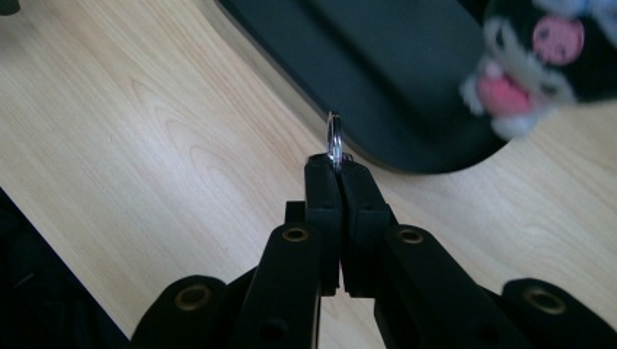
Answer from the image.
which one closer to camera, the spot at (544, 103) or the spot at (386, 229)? spot at (386, 229)
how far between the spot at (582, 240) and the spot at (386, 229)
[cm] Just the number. 24.7
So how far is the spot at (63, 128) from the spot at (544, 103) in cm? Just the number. 33.7
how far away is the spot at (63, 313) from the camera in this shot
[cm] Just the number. 31.0
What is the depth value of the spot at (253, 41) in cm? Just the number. 24.7
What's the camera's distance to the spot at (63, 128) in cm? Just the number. 25.9
